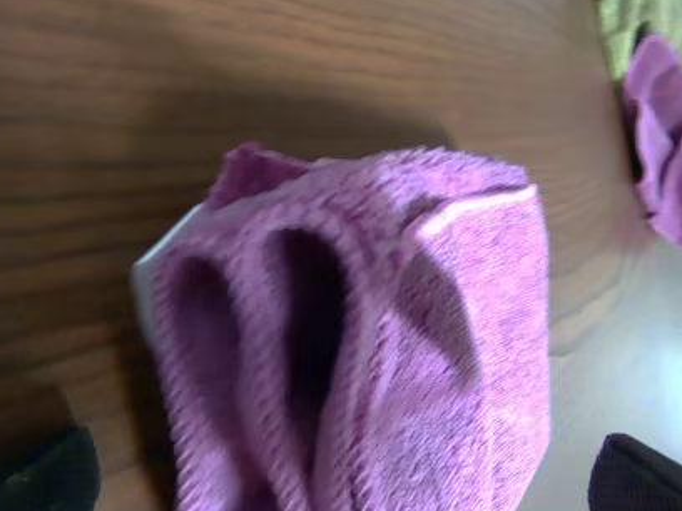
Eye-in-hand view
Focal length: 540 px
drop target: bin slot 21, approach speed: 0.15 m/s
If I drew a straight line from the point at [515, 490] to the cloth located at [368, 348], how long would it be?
The cloth located at [368, 348] lies at a distance from the point at [515, 490] of about 103 millimetres.
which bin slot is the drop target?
The drop target is bin slot 21.
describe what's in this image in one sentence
A folded pink-purple terry cloth stands on a wood-grain surface between two dark gripper tips, with another purple cloth and something yellow-green at the upper right.
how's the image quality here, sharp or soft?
It's fairly soft and a bit blurry, with a bright glare on the right side.
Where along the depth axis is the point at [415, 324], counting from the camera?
The point at [415, 324] appears at a camera distance of 104 millimetres.
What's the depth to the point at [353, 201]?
The point at [353, 201] sits 90 millimetres from the camera.
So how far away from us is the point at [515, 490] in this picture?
The point at [515, 490] sits 160 millimetres from the camera.
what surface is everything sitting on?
brown wood-grain tabletop
